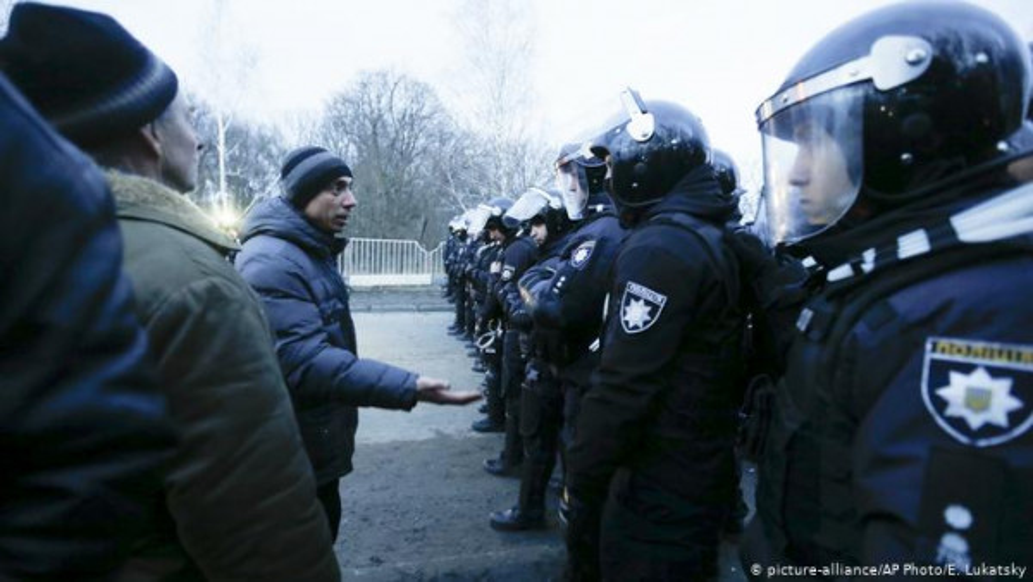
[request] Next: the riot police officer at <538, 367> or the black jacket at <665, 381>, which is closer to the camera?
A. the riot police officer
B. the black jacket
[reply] B
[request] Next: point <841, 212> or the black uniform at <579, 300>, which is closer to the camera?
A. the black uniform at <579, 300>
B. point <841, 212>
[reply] B
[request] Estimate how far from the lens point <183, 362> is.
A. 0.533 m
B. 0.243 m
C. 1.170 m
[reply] C
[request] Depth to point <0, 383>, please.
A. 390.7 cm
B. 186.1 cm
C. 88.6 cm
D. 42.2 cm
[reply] C
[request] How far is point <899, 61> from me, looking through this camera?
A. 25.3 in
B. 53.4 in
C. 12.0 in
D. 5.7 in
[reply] B
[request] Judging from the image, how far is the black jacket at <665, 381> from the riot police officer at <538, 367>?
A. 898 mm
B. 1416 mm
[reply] B
